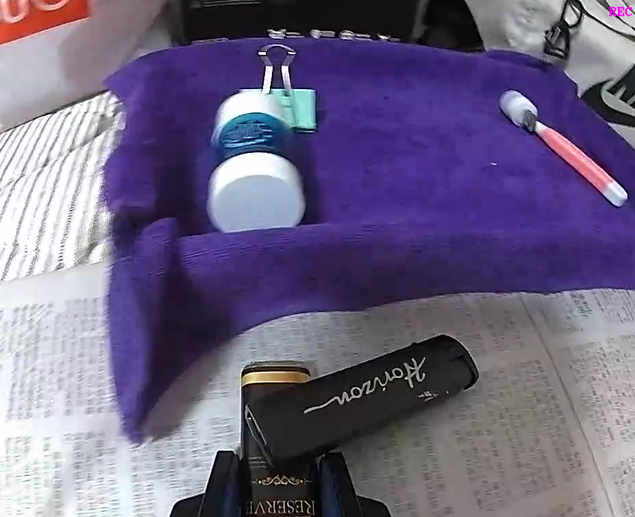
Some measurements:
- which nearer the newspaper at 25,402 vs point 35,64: the newspaper at 25,402
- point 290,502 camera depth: 9.9 cm
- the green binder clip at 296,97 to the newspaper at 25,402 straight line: 20.7 cm
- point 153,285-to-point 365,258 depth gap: 3.3 cm
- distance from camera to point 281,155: 16.5 cm
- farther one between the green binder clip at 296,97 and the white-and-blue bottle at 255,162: the green binder clip
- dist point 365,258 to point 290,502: 8.0 cm
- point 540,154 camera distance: 26.5 cm
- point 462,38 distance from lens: 40.3 cm
